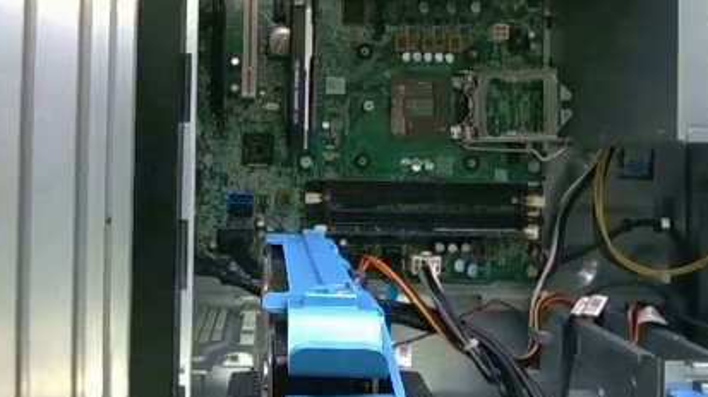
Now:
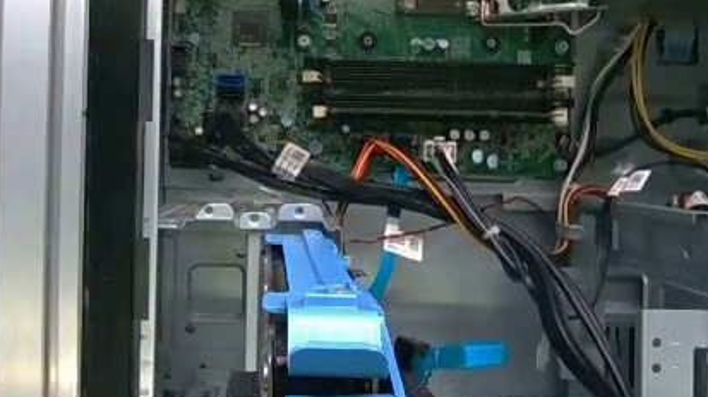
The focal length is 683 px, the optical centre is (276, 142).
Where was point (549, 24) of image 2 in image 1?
[523, 150]
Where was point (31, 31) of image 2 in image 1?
[59, 145]
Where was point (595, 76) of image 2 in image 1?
[564, 191]
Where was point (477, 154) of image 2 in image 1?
[459, 264]
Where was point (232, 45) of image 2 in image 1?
[241, 165]
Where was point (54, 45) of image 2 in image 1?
[79, 158]
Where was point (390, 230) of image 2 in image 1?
hidden
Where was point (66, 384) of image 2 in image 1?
out of view
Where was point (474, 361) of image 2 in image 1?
out of view
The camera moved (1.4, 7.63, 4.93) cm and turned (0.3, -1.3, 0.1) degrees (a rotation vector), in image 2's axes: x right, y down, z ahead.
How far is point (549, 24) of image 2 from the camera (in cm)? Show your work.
In image 1: (523, 150)
Lens distortion: small
Without the rotation = (523, 150) rotated by (-0.3, 1.3, -0.1) degrees = (541, 153)
Disparity in y = 153 − 24 = 129 px
Pixels from centre = 153 − 142 = 11 px
Depth = (focal length × move down − pixels from centre × move ahead) / disparity = (683 × 7.63 − 11 × 4.93) / 129 = (5211.29 − 54.23) / 129 = 5157.06 / 129 = 40.0 cm
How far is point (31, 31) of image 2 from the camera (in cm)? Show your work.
In image 1: (59, 145)
Lens distortion: small
Without the rotation = (59, 145) rotated by (-0.3, 1.3, -0.1) degrees = (76, 149)
Disparity in y = 149 − 31 = 118 px
Pixels from centre = 149 − 142 = 7 px
Depth = (focal length × move down − pixels from centre × move ahead) / disparity = (683 × 7.63 − 7 × 4.93) / 118 = (5211.29 − 34.51) / 118 = 5176.78 / 118 = 43.9 cm
